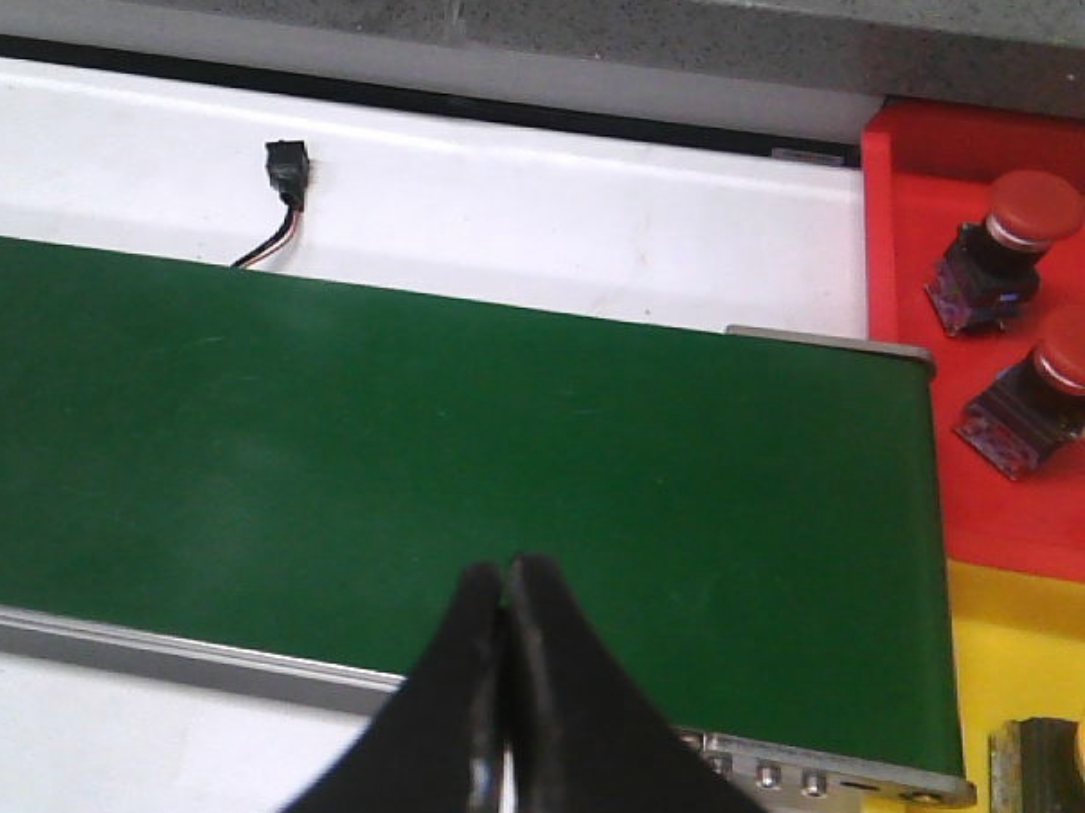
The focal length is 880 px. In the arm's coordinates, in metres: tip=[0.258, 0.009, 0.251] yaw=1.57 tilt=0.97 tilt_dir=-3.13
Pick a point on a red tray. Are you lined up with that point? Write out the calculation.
Red tray: at (934, 157)
Spot straight below the gripper: below the picture
Offset right in the picture ≈ 0.214 m
Offset up in the picture ≈ 0.318 m
Picture right, in the arm's axes = (cos(yaw), sin(yaw)) = (cos(1.57), sin(1.57)) = (0.001, 1.000)
Picture up, in the arm's axes = (-sin(yaw), cos(yaw)) = (-1.000, 0.001)
Move = offset right × picture right + offset up × picture up = 0.214 × (0.001, 1.000) + 0.318 × (-1.000, 0.001) = (-0.318, 0.214) m
New position = tip + move = (0.258, 0.009) + (-0.318, 0.214) = (-0.060, 0.223) m
Length of the move = √((-0.318)² + 0.214²) = 0.383 m
Lined up (within 0.02 m)? 0.383 ≥ 0.02, so no
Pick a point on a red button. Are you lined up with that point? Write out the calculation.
Red button: at (1035, 205)
Spot straight below the gripper: below the picture
Offset right in the picture ≈ 0.208 m
Offset up in the picture ≈ 0.224 m
Picture right, in the arm's axes = (cos(yaw), sin(yaw)) = (cos(1.57), sin(1.57)) = (0.001, 1.000)
Picture up, in the arm's axes = (-sin(yaw), cos(yaw)) = (-1.000, 0.001)
Move = offset right × picture right + offset up × picture up = 0.208 × (0.001, 1.000) + 0.224 × (-1.000, 0.001) = (-0.224, 0.208) m
New position = tip + move = (0.258, 0.009) + (-0.224, 0.208) = (0.034, 0.217) m
Length of the move = √((-0.224)² + 0.208²) = 0.306 m
Lined up (within 0.02 m)? 0.306 ≥ 0.02, so no
